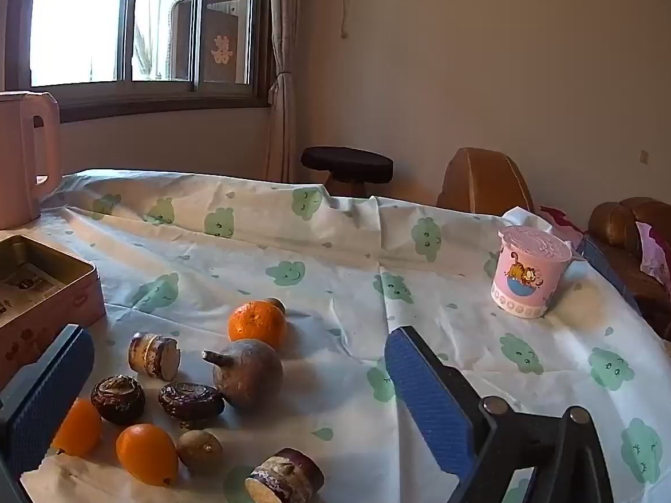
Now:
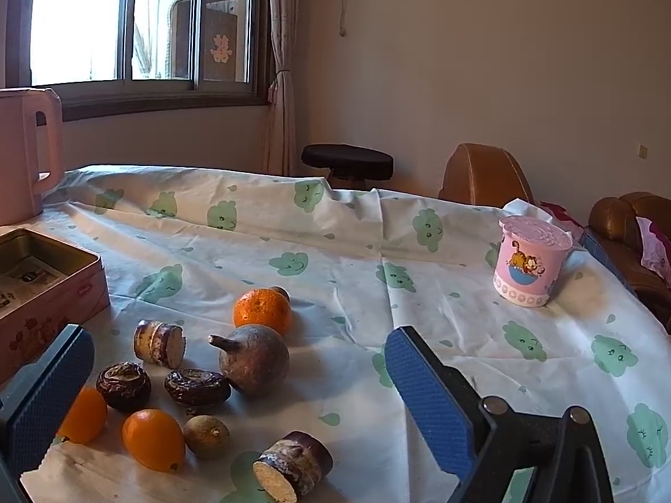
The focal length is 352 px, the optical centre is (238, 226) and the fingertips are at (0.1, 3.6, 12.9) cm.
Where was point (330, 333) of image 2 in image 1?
[326, 346]
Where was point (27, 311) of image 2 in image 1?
[23, 321]
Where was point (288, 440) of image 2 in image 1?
[279, 457]
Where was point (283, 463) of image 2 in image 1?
[274, 480]
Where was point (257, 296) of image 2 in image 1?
[252, 309]
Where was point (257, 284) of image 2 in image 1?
[253, 294]
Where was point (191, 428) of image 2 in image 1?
[184, 444]
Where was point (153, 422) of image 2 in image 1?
[147, 436]
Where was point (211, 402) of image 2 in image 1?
[205, 417]
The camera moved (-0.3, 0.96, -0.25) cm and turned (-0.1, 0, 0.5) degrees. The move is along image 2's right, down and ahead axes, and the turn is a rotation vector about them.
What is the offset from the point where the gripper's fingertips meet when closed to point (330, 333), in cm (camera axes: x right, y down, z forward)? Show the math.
Same point in image 1: (326, 346)
Lens distortion: too large to triangulate
Depth ≈ 28.2 cm
Right of the camera ≈ 7.8 cm
Down from the camera ≈ 9.1 cm
Offset = (right, down, depth) - fingertips = (7.8, 9.1, 28.2) - (0.1, 3.6, 12.9) = (7.7, 5.5, 15.3) cm
Between the fingers? no
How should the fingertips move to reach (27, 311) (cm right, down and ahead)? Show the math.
Same point in image 1: (23, 321)
Lens distortion: too large to triangulate
Depth ≈ 22.5 cm
Right of the camera ≈ -15.9 cm
Down from the camera ≈ 6.4 cm
Offset = (right, down, depth) - fingertips = (-15.9, 6.4, 22.5) - (0.1, 3.6, 12.9) = (-16.0, 2.8, 9.6) cm
Between the fingers? no
